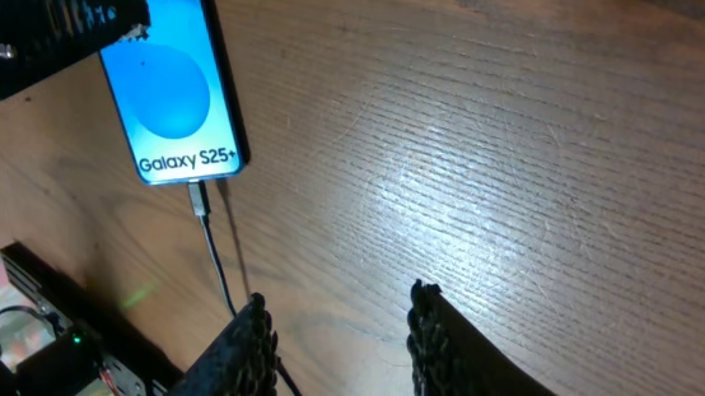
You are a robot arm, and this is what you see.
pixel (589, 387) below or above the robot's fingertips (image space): below
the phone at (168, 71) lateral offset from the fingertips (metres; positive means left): 0.09
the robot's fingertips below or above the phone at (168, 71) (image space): below
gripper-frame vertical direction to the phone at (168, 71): up
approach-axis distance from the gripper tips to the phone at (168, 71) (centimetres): 17
